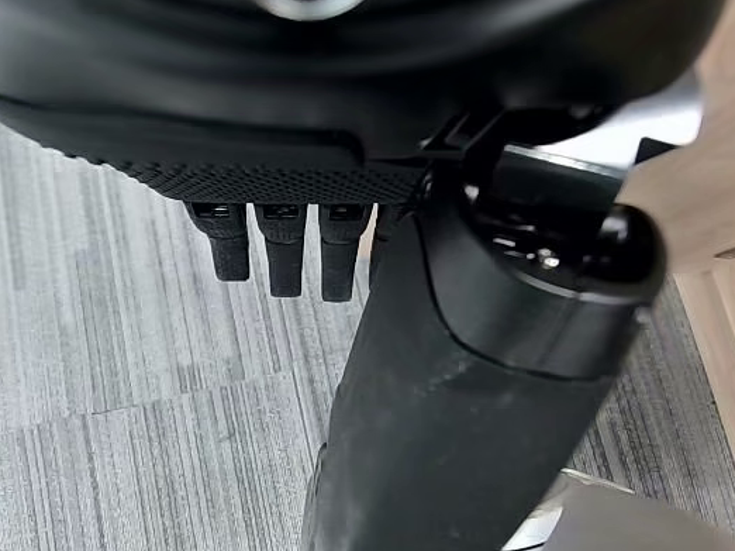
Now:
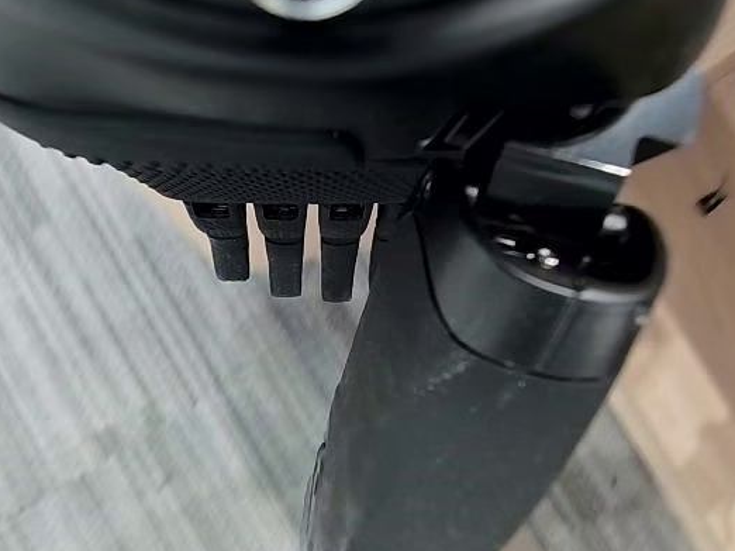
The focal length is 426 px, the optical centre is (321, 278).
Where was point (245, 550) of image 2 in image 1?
[284, 535]
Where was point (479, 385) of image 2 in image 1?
on the gripper
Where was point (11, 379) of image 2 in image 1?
[123, 290]
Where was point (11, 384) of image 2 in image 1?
[122, 294]
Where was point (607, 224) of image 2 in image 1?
on the gripper
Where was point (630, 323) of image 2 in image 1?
on the gripper
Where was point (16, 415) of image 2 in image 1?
[117, 324]
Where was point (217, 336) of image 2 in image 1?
[318, 310]
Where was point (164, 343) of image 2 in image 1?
[265, 300]
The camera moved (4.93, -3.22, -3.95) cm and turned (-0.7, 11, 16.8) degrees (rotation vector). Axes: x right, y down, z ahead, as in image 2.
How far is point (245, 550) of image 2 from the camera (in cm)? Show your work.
Same point in image 1: (284, 535)
Lens distortion: small
With the camera's turn undone = (284, 535) rotated by (0.7, -11, -16.8) degrees = (278, 544)
Parallax in x = 278 − 245 = 33 px
Pixels from centre = 278 − 321 = -43 px
Depth = (focal length × move right − pixels from centre × move ahead) ÷ parallax = (426 × 4.93 − (-43) × (-3.95)) ÷ 33 = (2100.18 − 169.85) ÷ 33 = 1930.33 ÷ 33 = 58.5 cm
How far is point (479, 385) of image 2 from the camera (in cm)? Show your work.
Same point in image 1: it moves with the camera, so can't triangulate
Depth by eye ≈ 5.3 cm
